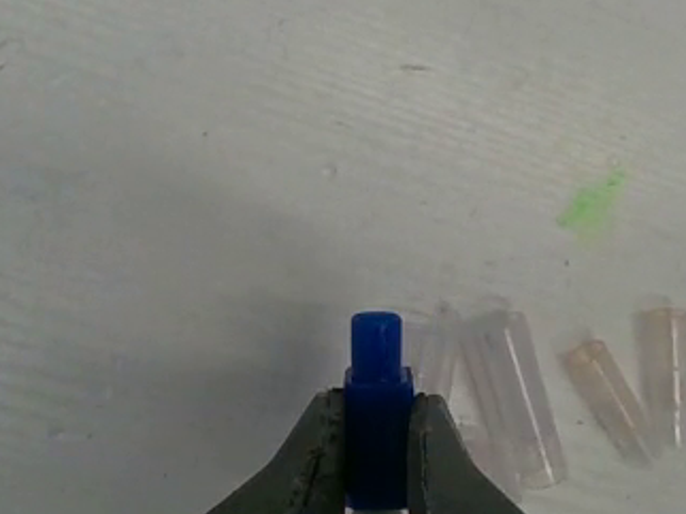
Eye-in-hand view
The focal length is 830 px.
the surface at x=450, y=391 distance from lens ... 18.5 centimetres
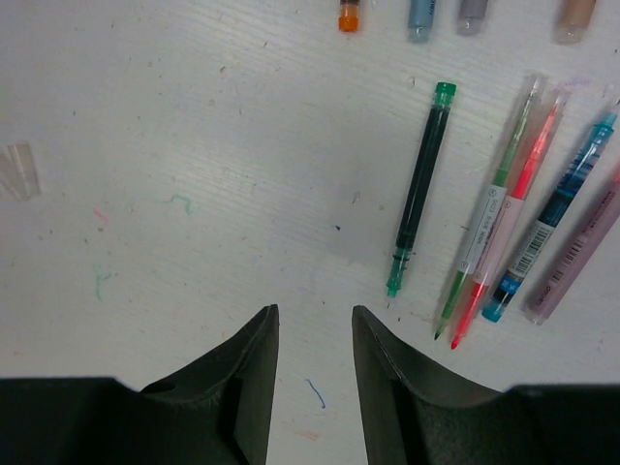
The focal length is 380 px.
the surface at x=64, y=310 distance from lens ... 27.6 centimetres
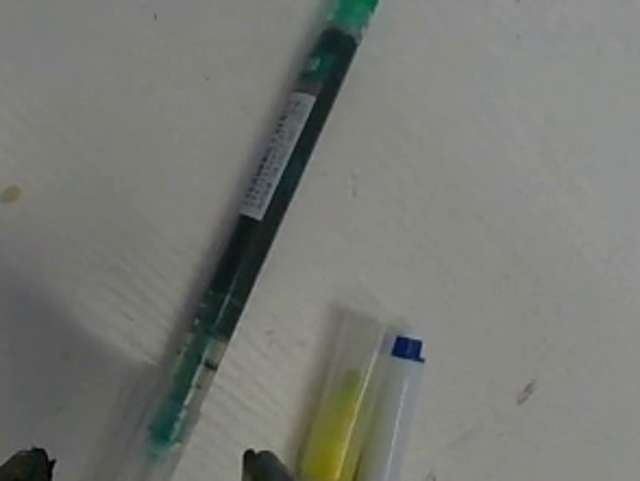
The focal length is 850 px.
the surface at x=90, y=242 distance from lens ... 18.0 centimetres
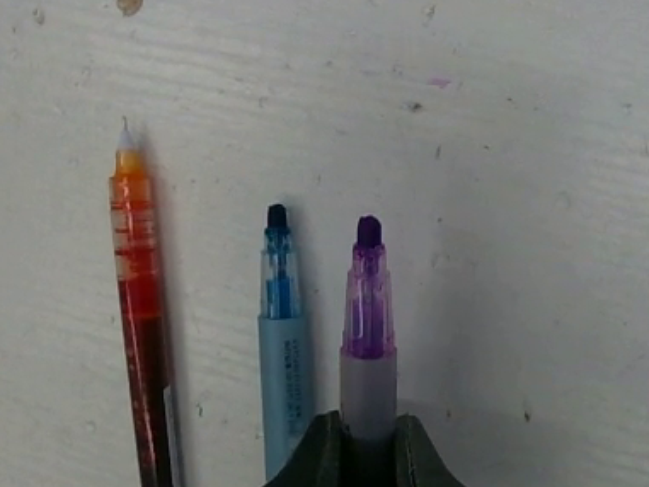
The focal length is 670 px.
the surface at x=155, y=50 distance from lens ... 16.3 centimetres
